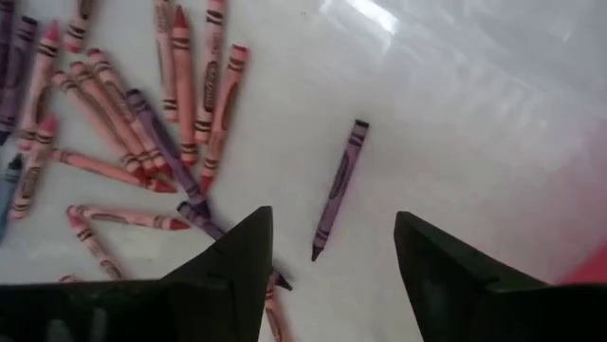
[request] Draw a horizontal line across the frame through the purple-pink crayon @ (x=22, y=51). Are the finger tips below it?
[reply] yes
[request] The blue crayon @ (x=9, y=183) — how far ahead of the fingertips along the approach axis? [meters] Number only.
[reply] 0.112
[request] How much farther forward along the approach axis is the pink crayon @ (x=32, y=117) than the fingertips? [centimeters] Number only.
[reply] 11.2
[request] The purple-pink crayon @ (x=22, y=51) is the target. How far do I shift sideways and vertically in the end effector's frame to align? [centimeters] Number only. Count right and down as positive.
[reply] [-19.7, -5.9]
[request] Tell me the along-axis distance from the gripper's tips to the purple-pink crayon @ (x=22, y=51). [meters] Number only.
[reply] 0.118
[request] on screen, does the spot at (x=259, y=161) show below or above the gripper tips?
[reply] above
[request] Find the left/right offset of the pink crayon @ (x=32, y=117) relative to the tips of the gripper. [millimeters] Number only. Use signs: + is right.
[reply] -199
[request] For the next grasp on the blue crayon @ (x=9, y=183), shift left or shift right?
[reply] left
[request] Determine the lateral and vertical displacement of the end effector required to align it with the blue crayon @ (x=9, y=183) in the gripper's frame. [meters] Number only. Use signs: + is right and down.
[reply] [-0.231, 0.031]
